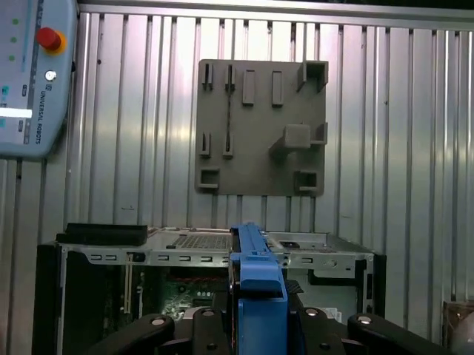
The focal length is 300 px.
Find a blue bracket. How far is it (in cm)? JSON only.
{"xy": [262, 328], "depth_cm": 12.3}
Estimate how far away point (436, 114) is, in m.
0.489
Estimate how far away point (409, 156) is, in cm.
48.8
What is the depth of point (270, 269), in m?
0.133
